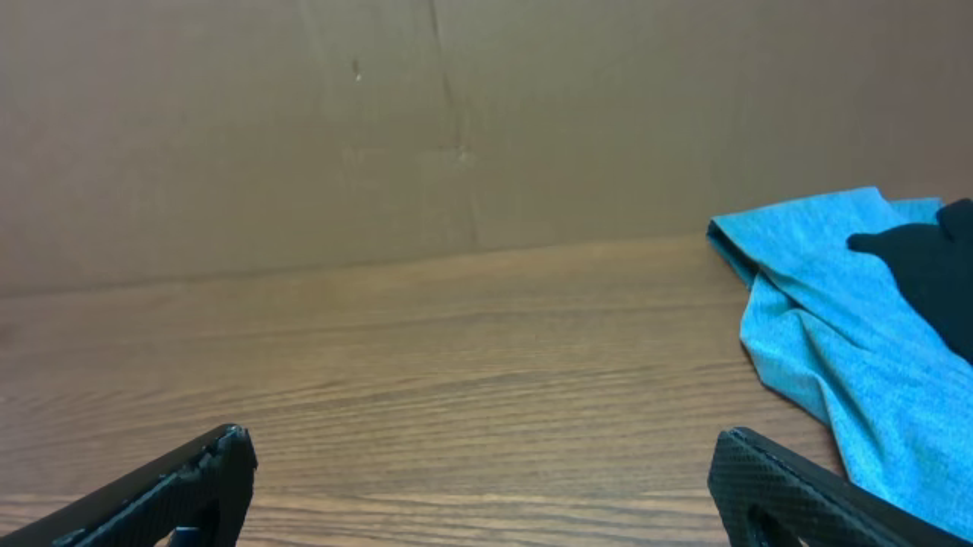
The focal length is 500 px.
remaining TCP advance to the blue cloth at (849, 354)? About 0.184 metres along the axis.
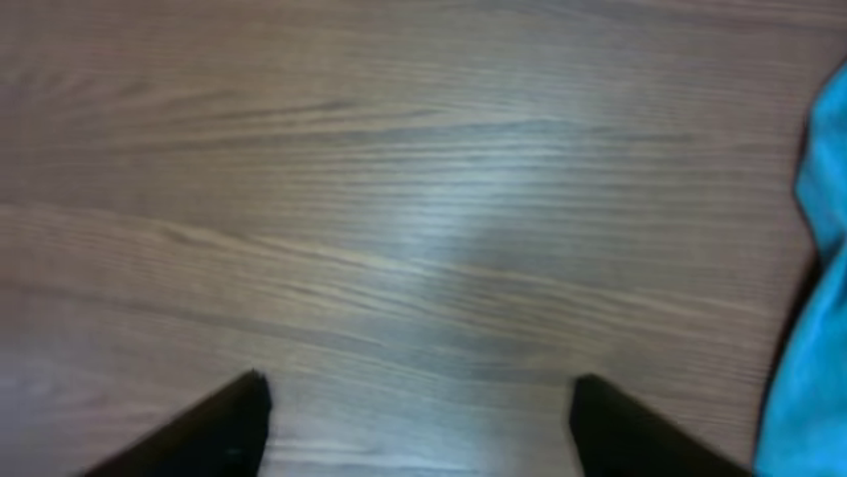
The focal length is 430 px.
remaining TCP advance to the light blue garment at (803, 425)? About 0.147 metres along the axis.
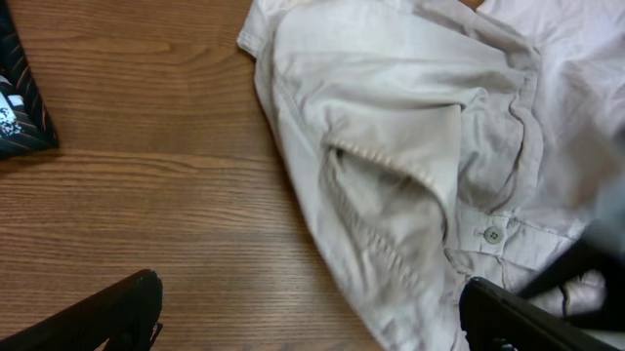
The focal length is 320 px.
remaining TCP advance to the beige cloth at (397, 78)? About 0.247 metres along the axis.
